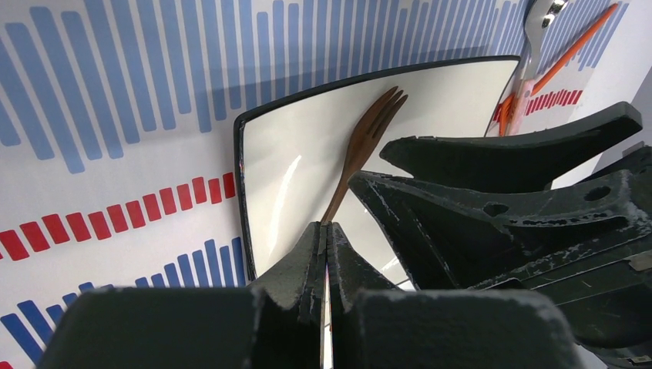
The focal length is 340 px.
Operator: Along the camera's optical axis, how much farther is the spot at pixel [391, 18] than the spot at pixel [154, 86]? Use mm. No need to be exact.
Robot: 69 mm.
